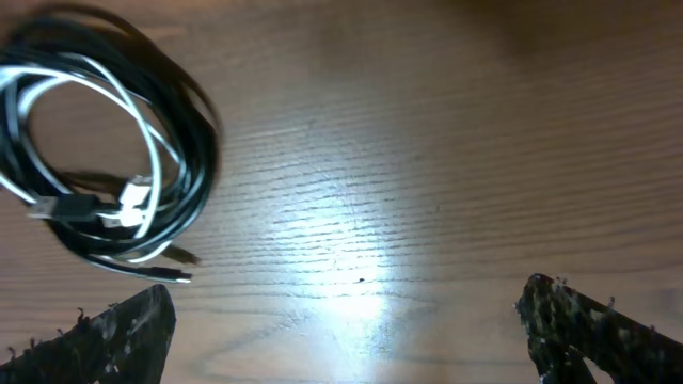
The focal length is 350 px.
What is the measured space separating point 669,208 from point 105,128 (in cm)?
31.0

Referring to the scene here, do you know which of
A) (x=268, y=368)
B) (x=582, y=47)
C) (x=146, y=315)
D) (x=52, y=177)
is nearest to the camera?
(x=146, y=315)

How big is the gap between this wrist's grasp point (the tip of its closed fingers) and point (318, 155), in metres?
0.11

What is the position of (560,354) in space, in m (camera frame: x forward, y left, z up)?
(0.082, -0.053, -0.039)

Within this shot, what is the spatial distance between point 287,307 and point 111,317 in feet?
0.55

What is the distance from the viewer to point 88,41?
6.78 inches

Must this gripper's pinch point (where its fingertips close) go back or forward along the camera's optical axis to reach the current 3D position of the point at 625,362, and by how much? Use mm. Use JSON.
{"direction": "back", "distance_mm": 30}

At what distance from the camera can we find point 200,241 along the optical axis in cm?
21.5

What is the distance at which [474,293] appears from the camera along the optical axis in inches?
8.40

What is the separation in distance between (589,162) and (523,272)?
72mm

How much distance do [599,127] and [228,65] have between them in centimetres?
18.7

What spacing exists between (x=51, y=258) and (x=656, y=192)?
366 millimetres

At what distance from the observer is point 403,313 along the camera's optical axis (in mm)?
223

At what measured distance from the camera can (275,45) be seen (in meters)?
0.17

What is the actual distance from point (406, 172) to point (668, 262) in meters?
0.16

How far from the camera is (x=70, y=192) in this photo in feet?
0.69

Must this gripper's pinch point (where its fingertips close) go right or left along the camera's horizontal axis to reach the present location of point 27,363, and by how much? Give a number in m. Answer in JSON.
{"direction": "left", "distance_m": 0.050}

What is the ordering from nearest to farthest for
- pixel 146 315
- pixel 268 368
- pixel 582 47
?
pixel 146 315
pixel 582 47
pixel 268 368

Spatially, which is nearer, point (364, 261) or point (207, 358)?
point (364, 261)

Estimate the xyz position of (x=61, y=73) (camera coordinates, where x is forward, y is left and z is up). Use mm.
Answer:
(173, 140, 59)

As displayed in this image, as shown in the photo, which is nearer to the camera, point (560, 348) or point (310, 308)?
point (560, 348)

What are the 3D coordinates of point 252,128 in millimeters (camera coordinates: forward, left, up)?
(185, 46, 33)

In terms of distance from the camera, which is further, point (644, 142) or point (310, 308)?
point (310, 308)

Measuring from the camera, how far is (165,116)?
0.598ft

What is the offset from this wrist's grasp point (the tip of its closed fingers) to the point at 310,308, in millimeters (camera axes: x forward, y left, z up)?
(133, 18, -43)

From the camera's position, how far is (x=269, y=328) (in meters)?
0.24

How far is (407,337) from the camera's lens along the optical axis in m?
0.23
